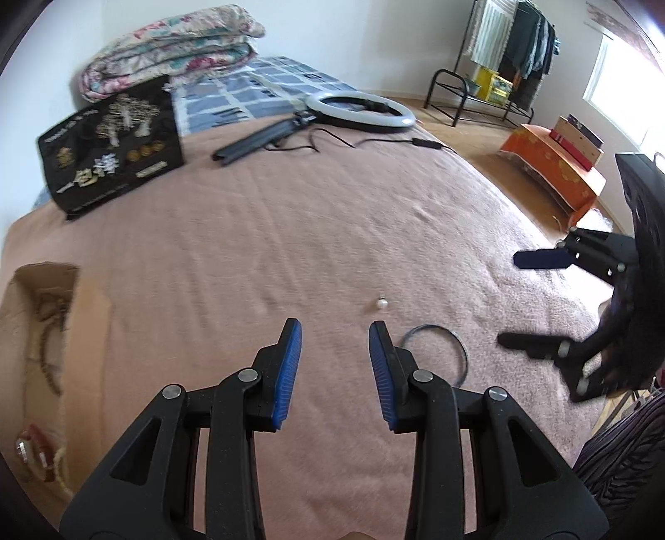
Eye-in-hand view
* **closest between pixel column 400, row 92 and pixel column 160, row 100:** Pixel column 160, row 100.
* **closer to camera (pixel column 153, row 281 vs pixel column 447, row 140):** Pixel column 153, row 281.
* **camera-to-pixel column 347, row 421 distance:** 16.4 centimeters.
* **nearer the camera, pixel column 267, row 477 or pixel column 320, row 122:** Pixel column 267, row 477.
